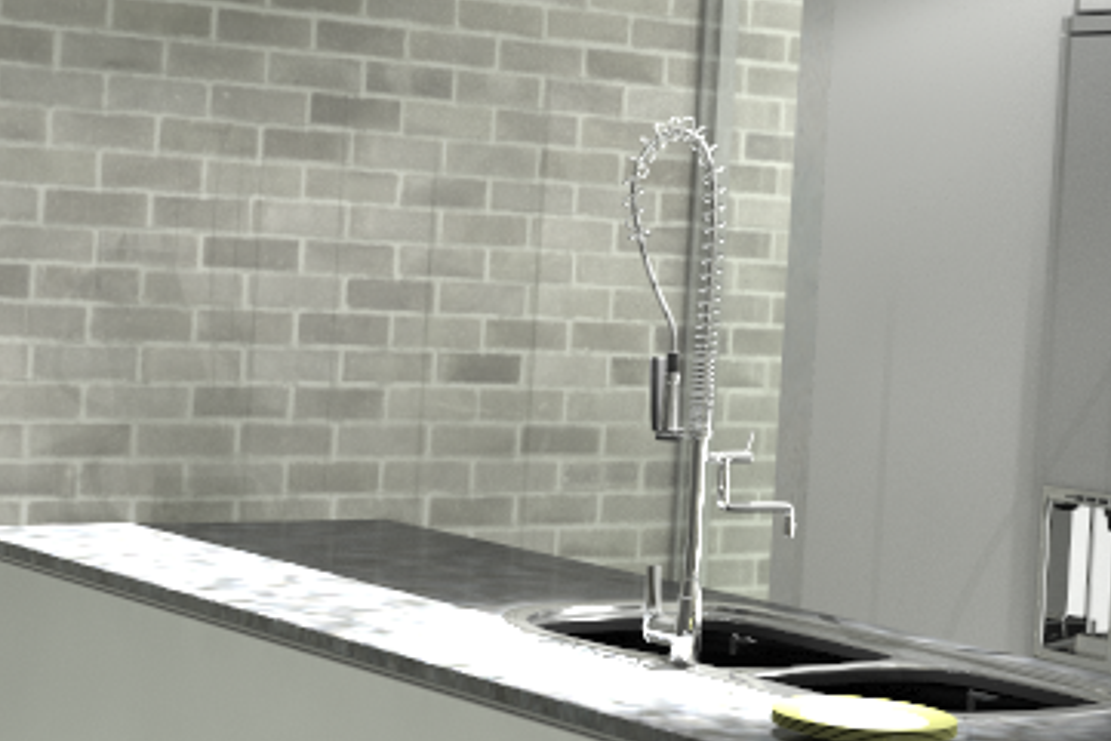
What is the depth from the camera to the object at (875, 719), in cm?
319.6
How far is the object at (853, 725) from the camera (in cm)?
319.6
